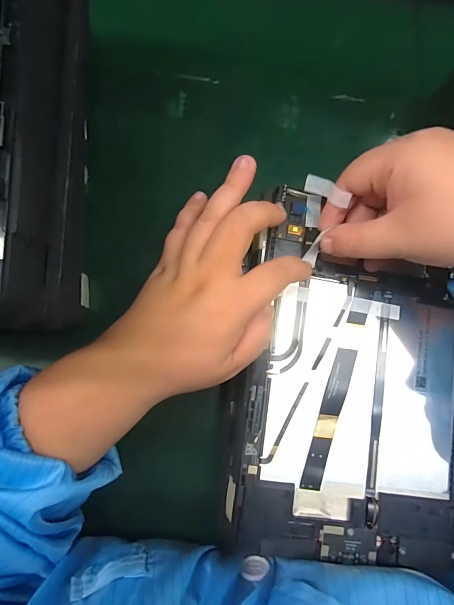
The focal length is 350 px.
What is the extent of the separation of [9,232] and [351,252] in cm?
17.6

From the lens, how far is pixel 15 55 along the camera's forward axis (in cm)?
13.9

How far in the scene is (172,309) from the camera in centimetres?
20.4

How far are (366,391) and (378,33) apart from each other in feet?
1.146

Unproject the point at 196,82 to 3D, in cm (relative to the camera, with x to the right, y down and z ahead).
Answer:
(-2.5, -18.5, 30.9)

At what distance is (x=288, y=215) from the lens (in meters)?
0.242

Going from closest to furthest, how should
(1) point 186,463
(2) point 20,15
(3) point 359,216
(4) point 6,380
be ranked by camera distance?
(2) point 20,15 < (4) point 6,380 < (3) point 359,216 < (1) point 186,463

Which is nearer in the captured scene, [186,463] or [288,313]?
[288,313]

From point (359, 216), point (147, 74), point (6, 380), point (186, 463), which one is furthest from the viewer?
point (147, 74)

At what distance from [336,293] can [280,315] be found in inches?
1.68

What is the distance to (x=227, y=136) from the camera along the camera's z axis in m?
0.301

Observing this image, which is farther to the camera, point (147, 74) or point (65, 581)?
point (147, 74)

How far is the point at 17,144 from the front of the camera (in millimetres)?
137

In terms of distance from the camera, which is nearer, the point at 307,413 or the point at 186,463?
the point at 307,413

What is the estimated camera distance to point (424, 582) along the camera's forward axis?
7.02 inches

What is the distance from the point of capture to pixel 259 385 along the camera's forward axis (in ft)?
0.723

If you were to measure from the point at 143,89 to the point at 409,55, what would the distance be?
0.254 metres

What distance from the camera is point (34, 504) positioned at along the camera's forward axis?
170 millimetres

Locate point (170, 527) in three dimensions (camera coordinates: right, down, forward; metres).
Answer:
(-0.041, 0.165, 0.245)

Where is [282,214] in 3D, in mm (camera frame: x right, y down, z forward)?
(34, -53, 218)

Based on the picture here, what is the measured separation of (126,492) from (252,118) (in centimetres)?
31.2

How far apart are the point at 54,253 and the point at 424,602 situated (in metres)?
0.264

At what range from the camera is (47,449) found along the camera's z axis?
0.188 meters
